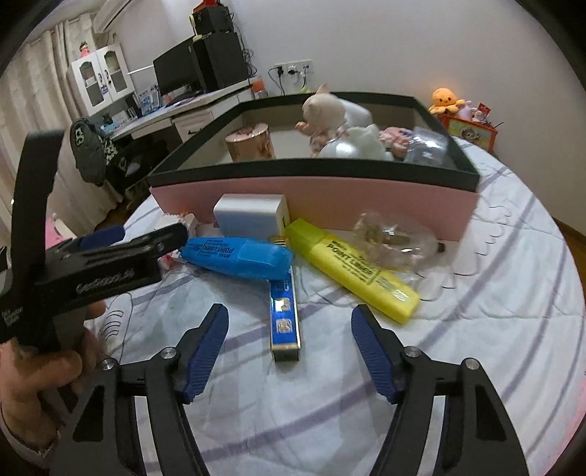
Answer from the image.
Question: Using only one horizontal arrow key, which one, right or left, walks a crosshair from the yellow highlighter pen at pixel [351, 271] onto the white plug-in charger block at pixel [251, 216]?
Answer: left

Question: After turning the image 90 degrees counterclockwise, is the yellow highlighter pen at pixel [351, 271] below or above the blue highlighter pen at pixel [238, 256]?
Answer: above

